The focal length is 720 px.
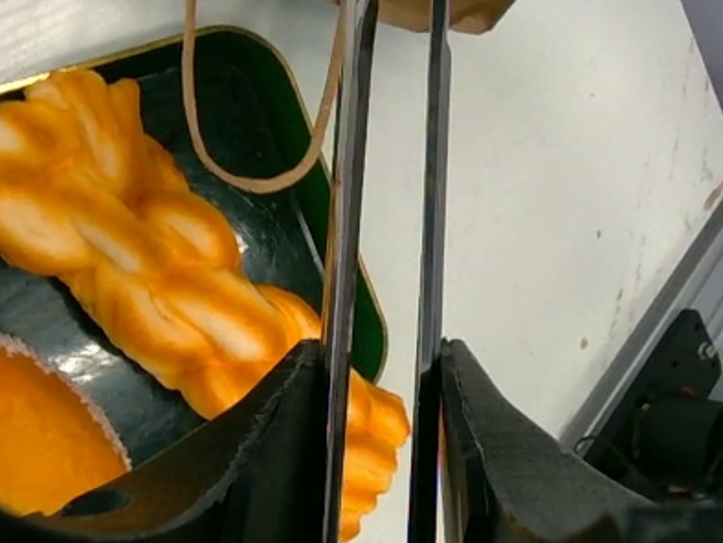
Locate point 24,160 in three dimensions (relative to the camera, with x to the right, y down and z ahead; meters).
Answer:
(-0.115, -0.038, 0.254)

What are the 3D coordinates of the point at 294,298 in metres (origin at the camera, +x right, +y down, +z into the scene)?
(-0.028, 0.011, 0.314)

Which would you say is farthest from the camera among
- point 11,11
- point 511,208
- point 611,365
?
point 611,365

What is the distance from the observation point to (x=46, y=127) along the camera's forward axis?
25.5 centimetres

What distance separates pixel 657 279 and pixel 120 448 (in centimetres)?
40.5

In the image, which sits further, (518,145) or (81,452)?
(518,145)

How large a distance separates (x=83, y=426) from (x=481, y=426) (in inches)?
7.36

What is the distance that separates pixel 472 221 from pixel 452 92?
75 millimetres

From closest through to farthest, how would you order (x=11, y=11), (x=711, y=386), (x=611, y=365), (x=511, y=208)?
1. (x=11, y=11)
2. (x=511, y=208)
3. (x=611, y=365)
4. (x=711, y=386)

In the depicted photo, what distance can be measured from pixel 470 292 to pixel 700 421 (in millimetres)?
178

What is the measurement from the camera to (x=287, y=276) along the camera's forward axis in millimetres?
345

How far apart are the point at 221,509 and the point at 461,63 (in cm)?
36.7

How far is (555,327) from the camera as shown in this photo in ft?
1.503

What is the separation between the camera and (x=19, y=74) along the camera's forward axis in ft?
0.913

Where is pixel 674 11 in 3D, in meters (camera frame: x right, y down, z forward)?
(0.243, -0.201, 0.523)

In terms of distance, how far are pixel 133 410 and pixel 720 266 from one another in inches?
18.48

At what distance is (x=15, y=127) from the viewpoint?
25.1 cm

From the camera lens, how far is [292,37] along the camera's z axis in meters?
0.342

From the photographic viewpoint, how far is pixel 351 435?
12.49 inches

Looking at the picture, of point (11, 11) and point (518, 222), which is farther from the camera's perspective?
point (518, 222)

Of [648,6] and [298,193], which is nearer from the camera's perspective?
[298,193]

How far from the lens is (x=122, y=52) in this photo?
0.277 meters

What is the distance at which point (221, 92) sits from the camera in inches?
12.61
